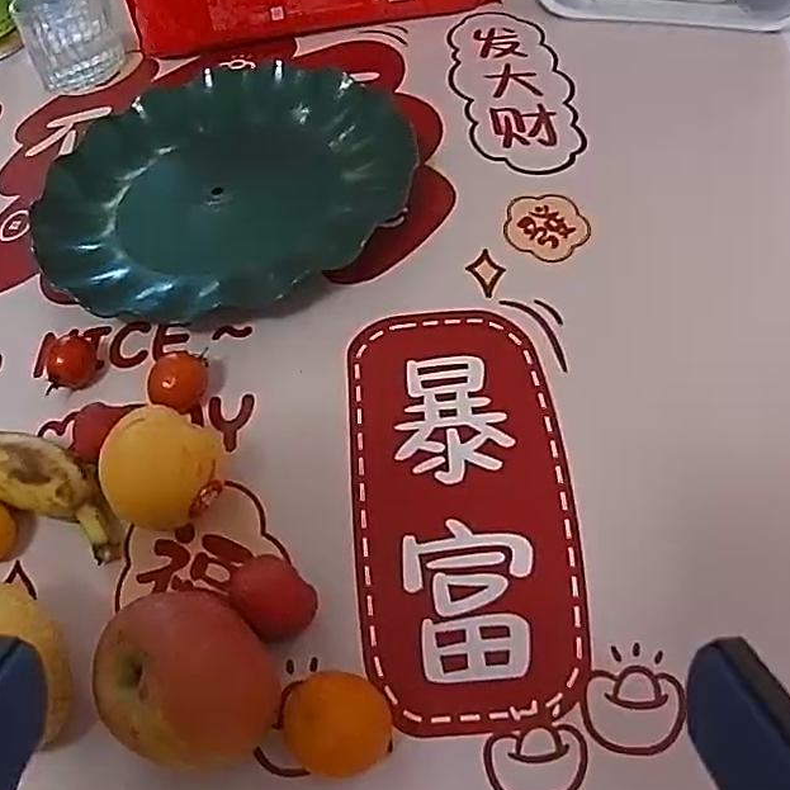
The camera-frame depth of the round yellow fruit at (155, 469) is 30.5 centimeters.
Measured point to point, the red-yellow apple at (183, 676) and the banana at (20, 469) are 14.2 centimeters apart.
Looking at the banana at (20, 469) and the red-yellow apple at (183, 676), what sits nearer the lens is the red-yellow apple.
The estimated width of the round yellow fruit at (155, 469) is 4.7 centimeters.
